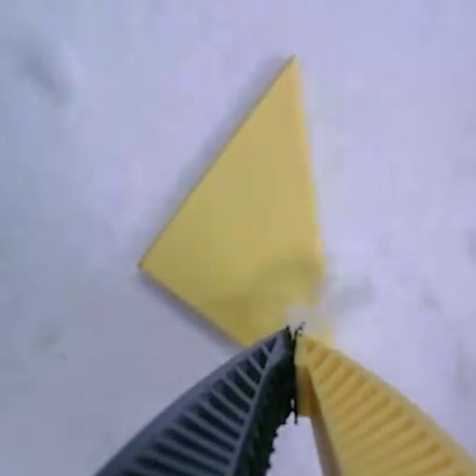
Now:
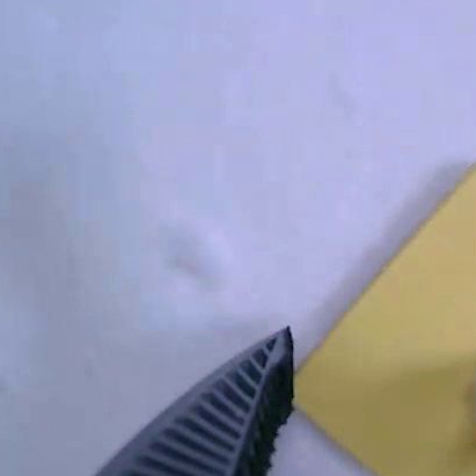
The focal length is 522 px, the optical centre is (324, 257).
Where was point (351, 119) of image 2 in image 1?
[211, 3]
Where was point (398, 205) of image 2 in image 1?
[232, 85]
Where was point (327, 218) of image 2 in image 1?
[171, 78]
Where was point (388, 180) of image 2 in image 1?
[229, 62]
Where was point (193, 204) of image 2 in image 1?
[59, 32]
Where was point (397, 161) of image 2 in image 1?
[240, 49]
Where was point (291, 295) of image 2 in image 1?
[125, 135]
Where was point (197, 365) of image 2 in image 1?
[26, 173]
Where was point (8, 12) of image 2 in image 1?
out of view
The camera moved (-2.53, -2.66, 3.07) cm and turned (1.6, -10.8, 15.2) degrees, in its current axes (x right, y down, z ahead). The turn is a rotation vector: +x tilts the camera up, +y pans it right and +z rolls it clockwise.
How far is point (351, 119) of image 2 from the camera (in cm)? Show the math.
Match in image 1: (211, 3)
Lens distortion: small
With the camera's turn undone = (211, 3) rotated by (-1.6, 10.8, -15.2) degrees = (253, 53)
Shift in x = 253 - 351 = -98 px
Pixels from centre = 253 - 324 = -71 px
Depth = (focal length * move right - pixels from centre * move ahead) / shift = (522 * (-2.53) - (-71) * 3.07) / (-98) = (-1320.66 - (-217.97)) / (-98) = -1102.69 / (-98) = 11.3 cm
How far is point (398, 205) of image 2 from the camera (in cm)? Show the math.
Match in image 1: (232, 85)
Lens distortion: small
With the camera's turn undone = (232, 85) rotated by (-1.6, 10.8, -15.2) degrees = (292, 121)
Shift in x = 292 - 398 = -106 px
Pixels from centre = 292 - 324 = -32 px
Depth = (focal length * move right - pixels from centre * move ahead) / shift = (522 * (-2.53) - (-32) * 3.07) / (-106) = (-1320.66 - (-98.24)) / (-106) = -1222.42 / (-106) = 11.5 cm
